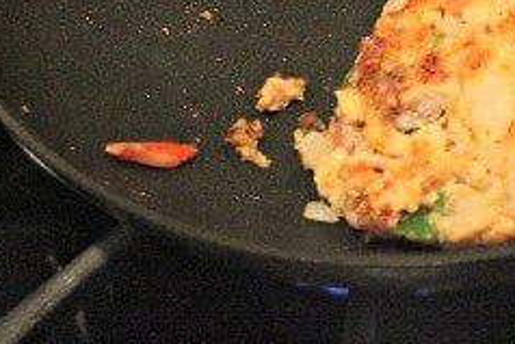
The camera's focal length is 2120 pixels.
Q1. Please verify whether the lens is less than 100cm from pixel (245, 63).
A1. yep

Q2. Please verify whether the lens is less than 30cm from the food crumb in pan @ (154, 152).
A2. nope

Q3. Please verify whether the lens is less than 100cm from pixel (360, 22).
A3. yep

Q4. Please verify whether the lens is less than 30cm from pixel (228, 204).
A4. nope

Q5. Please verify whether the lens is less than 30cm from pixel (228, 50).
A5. nope

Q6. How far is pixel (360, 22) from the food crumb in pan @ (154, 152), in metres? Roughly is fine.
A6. around 0.07m

